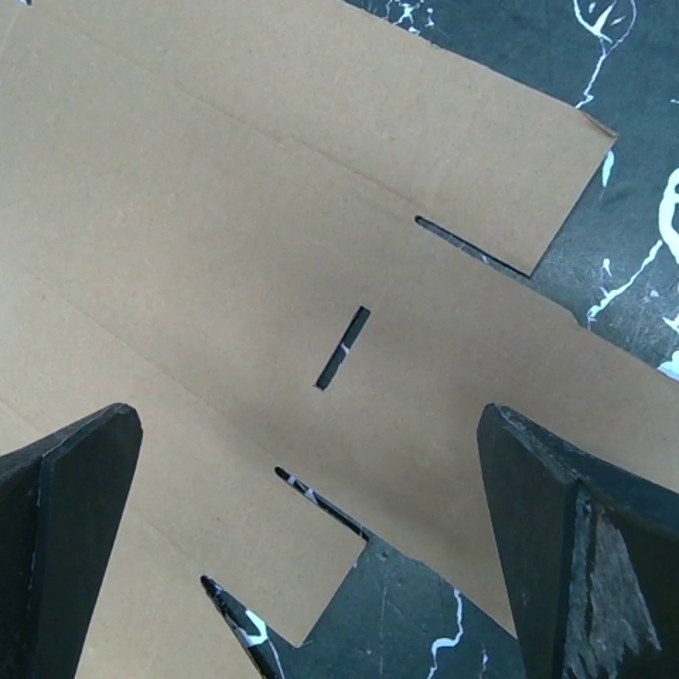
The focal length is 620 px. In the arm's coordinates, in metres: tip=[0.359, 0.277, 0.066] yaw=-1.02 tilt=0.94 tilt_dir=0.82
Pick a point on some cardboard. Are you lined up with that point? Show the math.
Cardboard: pixel (204, 169)
Where the gripper would land if lowered vertically: (361, 404)
Error right in the picture ≈ -0.055 m
Error up in the picture ≈ 0.080 m
Picture right, in the arm's axes = (cos(yaw), sin(yaw)) = (cos(-1.02), sin(-1.02)) = (0.523, -0.852)
Picture up, in the arm's axes = (-sin(yaw), cos(yaw)) = (0.852, 0.523)
Move = error right × picture right + error up × picture up = -0.055 × (0.523, -0.852) + 0.080 × (0.852, 0.523) = (0.039, 0.089) m
Target = tip + move = (0.359, 0.277) + (0.039, 0.089) = (0.398, 0.366) m
Length of the move = √(0.039² + 0.089²) = 0.097 m
Lined up (within 0.02 m)? 0.097 ≥ 0.02, so no
